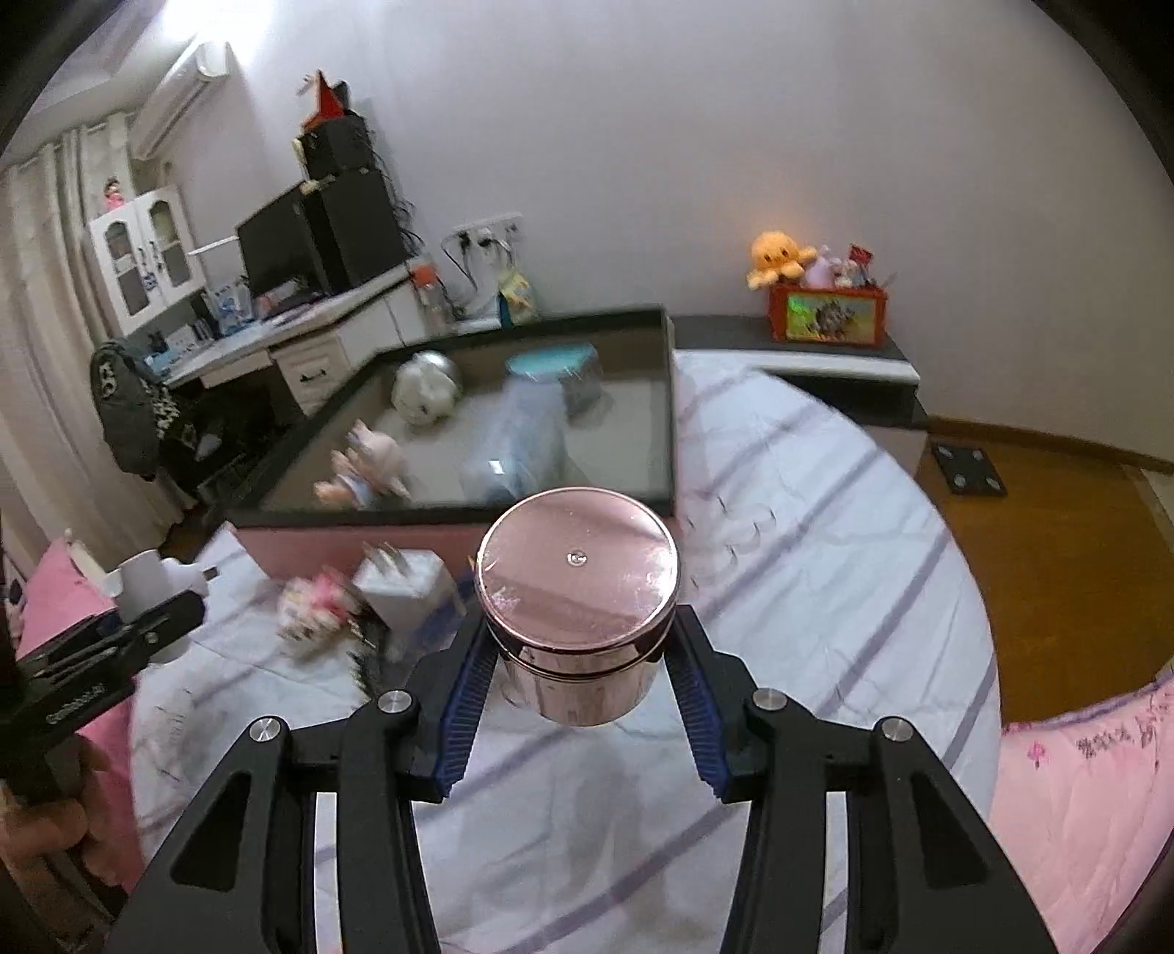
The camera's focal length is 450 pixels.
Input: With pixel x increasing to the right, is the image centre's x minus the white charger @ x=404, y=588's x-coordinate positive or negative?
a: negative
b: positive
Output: b
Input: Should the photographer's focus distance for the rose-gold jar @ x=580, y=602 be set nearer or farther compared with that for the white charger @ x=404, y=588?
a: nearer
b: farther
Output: a
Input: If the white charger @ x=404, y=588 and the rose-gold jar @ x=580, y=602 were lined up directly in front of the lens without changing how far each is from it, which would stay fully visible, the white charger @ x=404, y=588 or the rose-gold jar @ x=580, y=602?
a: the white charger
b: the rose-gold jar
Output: b
